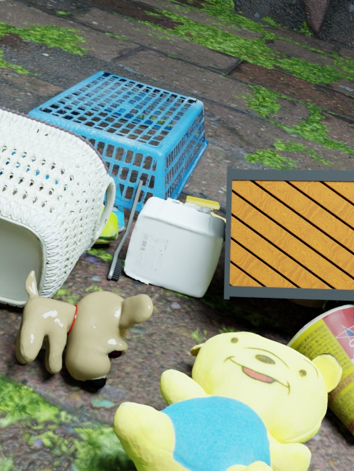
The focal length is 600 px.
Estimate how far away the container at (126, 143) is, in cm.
97.5
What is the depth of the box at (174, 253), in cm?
74.2
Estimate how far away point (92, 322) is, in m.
0.514
